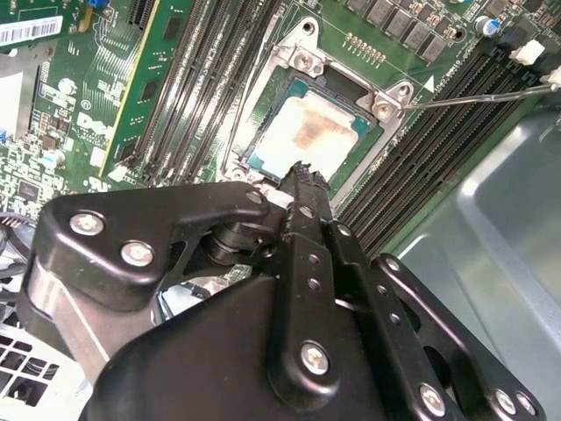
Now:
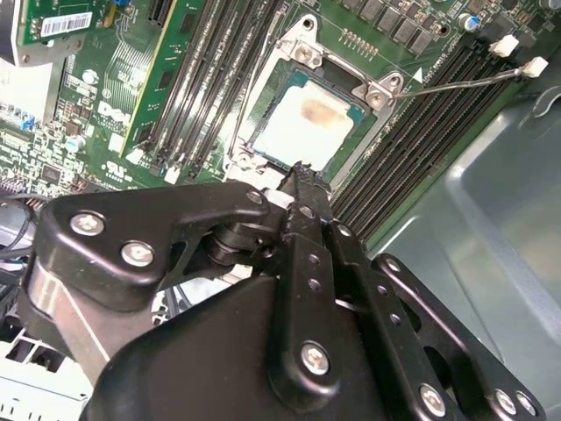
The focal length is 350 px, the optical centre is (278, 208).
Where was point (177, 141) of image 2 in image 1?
[165, 156]
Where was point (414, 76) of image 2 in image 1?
[425, 85]
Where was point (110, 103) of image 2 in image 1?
[91, 115]
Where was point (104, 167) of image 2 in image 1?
[86, 183]
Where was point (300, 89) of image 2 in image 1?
[299, 100]
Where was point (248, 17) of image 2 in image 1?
[241, 21]
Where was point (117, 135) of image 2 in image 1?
[99, 149]
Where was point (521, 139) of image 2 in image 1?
[543, 154]
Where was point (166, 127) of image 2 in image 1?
[152, 141]
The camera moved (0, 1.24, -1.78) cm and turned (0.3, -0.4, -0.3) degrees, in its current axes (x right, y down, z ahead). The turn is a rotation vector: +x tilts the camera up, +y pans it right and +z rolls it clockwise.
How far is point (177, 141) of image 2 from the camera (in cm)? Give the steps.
In image 1: (165, 156)
Lens distortion: small
Without the rotation = (165, 156) rotated by (-0.3, 0.4, 0.3) degrees = (168, 157)
Parallax in y = 157 - 141 = 16 px
Pixels from centre = 157 - 208 = -51 px
Depth = (focal length * move down - pixels from centre * move ahead) / parallax = (350 * 1.24 - (-51) * (-1.78)) / 16 = (434 - 90.78) / 16 = 343.22 / 16 = 21.5 cm
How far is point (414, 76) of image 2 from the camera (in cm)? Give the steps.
In image 1: (425, 85)
Lens distortion: small
Without the rotation = (425, 85) rotated by (-0.3, 0.4, 0.3) degrees = (428, 87)
Parallax in x = 428 - 414 = 14 px
Pixels from centre = 428 - 278 = 150 px
Depth = (focal length * move right - pixels from centre * move ahead) / parallax = (350 * 0 - 150 * (-1.78)) / 14 = (0 - (-267)) / 14 = 267 / 14 = 19.1 cm
